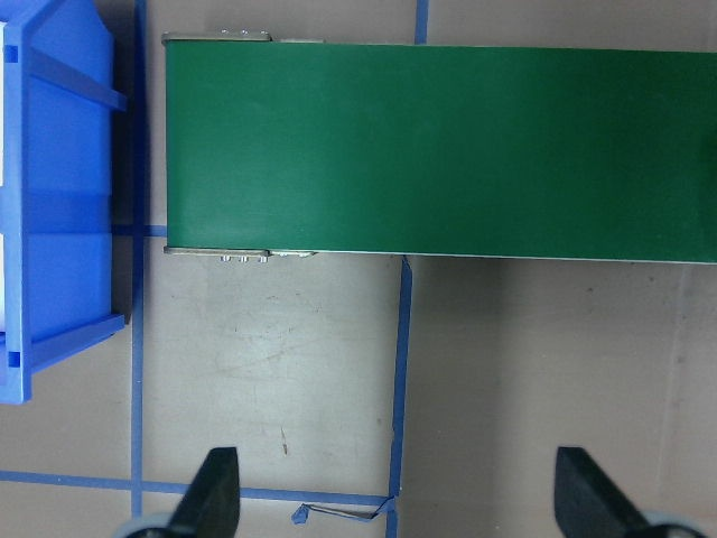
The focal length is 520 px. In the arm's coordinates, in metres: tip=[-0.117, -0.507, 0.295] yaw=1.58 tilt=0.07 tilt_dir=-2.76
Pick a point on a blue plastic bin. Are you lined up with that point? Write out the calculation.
Blue plastic bin: at (61, 100)
Where the gripper would land: (387, 318)
Error right in the picture ≈ -0.228 m
Error up in the picture ≈ 0.174 m
Picture right, in the arm's axes = (cos(yaw), sin(yaw)) = (cos(1.58), sin(1.58)) = (-0.009, 1.000)
Picture up, in the arm's axes = (-sin(yaw), cos(yaw)) = (-1.000, -0.009)
Move = error right * picture right + error up * picture up = -0.228 * (-0.009, 1.000) + 0.174 * (-1.000, -0.009) = (-0.172, -0.230) m
New position = tip + move = (-0.117, -0.507) + (-0.172, -0.230) = (-0.289, -0.737) m
Length of the move = sqrt((-0.172)^2 + (-0.230)^2) = 0.287 m
Lined up (within 0.02 m)? 0.287 >= 0.02, so no
